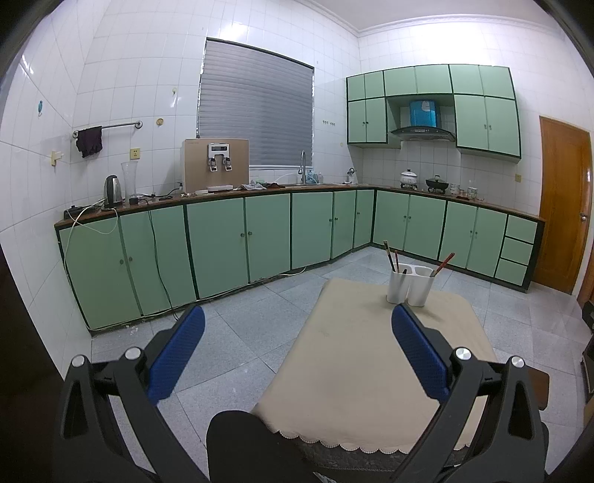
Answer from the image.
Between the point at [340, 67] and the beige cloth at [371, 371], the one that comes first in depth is the beige cloth at [371, 371].
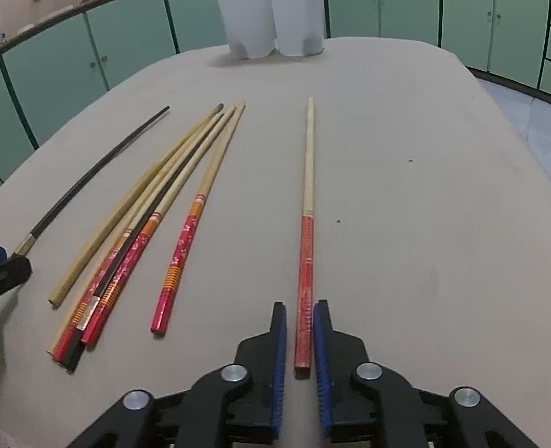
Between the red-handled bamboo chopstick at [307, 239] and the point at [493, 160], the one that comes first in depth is the red-handled bamboo chopstick at [307, 239].
